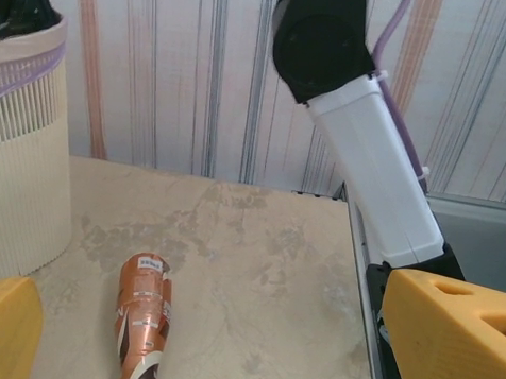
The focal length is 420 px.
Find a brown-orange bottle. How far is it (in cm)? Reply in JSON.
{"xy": [144, 317], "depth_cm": 41.2}
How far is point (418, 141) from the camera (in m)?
0.687
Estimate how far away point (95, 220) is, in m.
0.610
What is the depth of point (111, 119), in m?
0.791
